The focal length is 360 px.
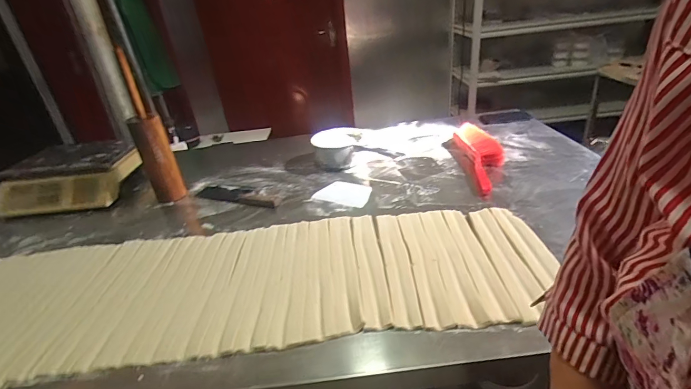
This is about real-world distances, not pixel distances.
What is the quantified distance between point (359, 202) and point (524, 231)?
0.384 meters

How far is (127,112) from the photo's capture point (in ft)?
4.698

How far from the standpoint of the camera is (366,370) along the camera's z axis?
1.666ft

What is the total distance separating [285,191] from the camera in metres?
1.021

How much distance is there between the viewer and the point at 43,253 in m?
0.886

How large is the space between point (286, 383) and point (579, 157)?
38.10 inches

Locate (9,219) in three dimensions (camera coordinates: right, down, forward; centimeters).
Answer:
(-99.6, 7.4, 107.6)

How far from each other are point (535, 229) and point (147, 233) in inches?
36.69

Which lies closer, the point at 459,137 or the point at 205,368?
the point at 205,368

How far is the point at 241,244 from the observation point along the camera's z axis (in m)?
0.815

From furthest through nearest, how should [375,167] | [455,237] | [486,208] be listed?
[375,167] → [486,208] → [455,237]

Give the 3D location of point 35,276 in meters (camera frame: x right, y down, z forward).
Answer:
(-0.683, 0.181, 0.799)

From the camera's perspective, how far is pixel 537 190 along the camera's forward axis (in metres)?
0.895

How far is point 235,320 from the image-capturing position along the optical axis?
0.609 metres

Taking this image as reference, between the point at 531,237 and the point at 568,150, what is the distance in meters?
0.502

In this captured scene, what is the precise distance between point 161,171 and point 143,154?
0.064m

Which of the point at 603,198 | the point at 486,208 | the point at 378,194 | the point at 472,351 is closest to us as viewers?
the point at 603,198

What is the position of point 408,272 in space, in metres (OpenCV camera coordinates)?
(0.117, 0.145, 0.674)

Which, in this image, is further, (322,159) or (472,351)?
(322,159)

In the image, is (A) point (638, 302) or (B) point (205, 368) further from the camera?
(B) point (205, 368)

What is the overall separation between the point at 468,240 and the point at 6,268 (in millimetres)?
1042

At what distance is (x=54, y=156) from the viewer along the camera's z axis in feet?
3.816

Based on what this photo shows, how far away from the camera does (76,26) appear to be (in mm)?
1364
